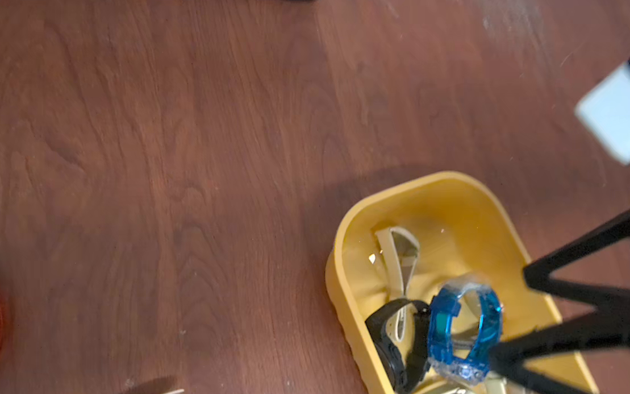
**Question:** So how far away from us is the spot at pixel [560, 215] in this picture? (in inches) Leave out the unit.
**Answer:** 16.4

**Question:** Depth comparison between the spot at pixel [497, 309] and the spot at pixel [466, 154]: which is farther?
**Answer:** spot at pixel [466, 154]

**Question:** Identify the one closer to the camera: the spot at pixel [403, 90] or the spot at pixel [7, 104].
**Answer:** spot at pixel [7, 104]

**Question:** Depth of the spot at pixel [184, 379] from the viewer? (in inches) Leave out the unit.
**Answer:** 10.5

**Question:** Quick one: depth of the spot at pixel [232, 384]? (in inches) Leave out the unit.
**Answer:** 10.7

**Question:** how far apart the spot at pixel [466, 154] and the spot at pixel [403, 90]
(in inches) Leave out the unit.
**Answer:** 3.7

